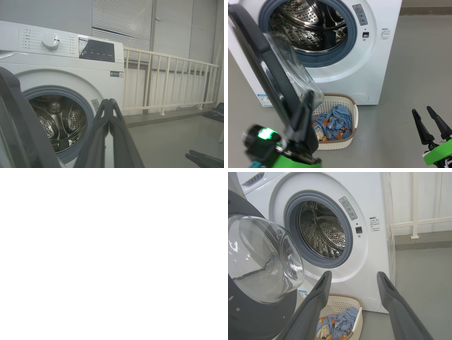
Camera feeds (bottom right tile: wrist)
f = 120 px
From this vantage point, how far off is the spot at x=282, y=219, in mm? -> 520 mm
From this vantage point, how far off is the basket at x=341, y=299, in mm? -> 598 mm
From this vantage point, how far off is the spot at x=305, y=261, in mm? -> 598 mm
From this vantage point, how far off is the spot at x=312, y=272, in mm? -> 620 mm
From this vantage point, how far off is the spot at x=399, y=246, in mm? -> 1004 mm
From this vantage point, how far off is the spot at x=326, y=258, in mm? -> 596 mm
